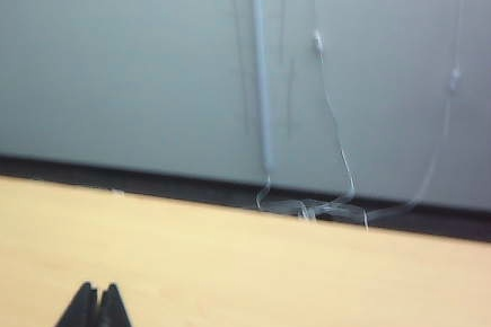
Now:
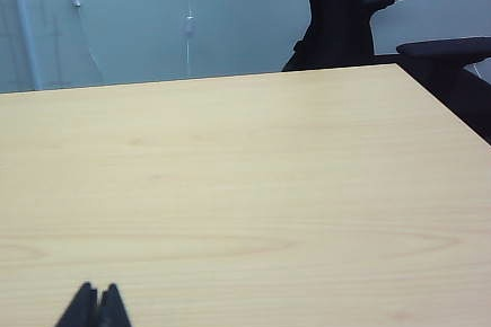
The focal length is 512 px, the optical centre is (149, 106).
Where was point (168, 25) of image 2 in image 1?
[426, 79]
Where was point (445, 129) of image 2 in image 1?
out of view
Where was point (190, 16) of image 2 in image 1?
[456, 72]
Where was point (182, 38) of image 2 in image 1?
[441, 96]
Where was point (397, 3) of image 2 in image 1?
out of view
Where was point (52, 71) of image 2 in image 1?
[282, 113]
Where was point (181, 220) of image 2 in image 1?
out of view
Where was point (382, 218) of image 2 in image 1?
out of view
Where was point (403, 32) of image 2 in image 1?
out of view
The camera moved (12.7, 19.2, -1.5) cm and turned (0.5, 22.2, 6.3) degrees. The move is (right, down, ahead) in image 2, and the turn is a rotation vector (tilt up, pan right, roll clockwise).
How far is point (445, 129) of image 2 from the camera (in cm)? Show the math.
Match in image 1: out of view, so can't triangulate
Depth: about 54.4 cm
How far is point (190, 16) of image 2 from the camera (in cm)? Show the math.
Match in image 1: (456, 72)
Lens distortion: small
Corrected for the turn = (456, 72) rotated by (-0.5, -22.2, -6.3) degrees = (224, 62)
Disparity in y = 62 - 16 = 46 px
Pixels from centre = 62 - 106 = -44 px
Depth = (focal length * move down - pixels from centre * move ahead) / disparity = (512 * 19.2 - (-44) * (-1.5)) / 46 = (9830.4 - 66) / 46 = 9764.4 / 46 = 212.3 cm
